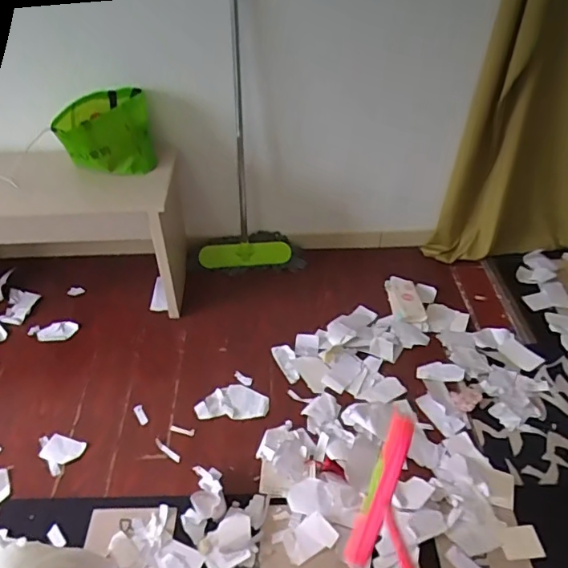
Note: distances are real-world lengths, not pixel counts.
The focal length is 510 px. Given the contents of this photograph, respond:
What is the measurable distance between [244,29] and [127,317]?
3.487 ft

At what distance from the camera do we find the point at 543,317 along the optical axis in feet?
6.101

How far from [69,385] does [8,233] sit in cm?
52.7

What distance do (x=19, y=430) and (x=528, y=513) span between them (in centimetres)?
143.7

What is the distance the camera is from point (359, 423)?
4.914ft

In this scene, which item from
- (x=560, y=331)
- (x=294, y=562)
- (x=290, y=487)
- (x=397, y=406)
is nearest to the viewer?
(x=294, y=562)

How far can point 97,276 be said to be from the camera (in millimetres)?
2078

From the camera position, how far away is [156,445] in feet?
4.884

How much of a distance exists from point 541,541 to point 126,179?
5.120ft

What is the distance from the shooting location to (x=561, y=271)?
6.619 feet

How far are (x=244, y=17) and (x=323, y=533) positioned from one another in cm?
153.1

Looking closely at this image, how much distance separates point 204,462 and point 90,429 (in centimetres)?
36.4

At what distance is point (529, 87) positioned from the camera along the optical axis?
64.01 inches

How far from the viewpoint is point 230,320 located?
1985mm

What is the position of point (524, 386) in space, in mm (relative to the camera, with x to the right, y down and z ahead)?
(765, 326, 1636)

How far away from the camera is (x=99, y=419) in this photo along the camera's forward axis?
5.085ft

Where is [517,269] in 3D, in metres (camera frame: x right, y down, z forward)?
(0.911, -0.055, 2.002)

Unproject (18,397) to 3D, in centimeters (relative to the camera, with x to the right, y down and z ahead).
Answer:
(-82.8, 35.5, 160.5)

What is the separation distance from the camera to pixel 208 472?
1.362 metres

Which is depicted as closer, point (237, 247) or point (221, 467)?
point (221, 467)

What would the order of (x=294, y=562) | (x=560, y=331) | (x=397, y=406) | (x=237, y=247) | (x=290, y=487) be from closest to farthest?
(x=294, y=562) → (x=290, y=487) → (x=397, y=406) → (x=560, y=331) → (x=237, y=247)

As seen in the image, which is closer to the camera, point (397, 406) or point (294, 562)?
point (294, 562)

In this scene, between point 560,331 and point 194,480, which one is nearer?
point 194,480
